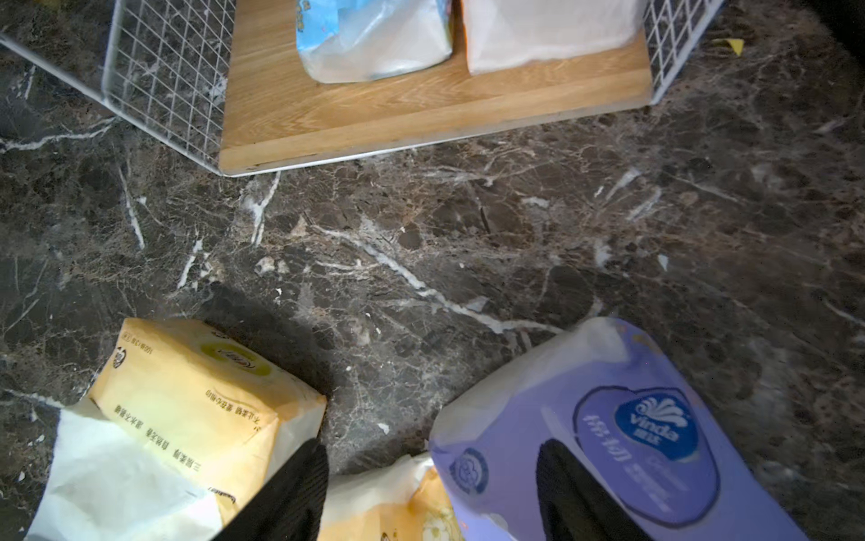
Across the image, toward the lavender tissue pack at (x=578, y=418), which way does the yellow pack at (x=208, y=404) need to go? Left or right? Answer: Right
Does a 4 inches forward stroke of the gripper carry the fingertips past the yellow pack at (x=208, y=404)? Answer: Yep
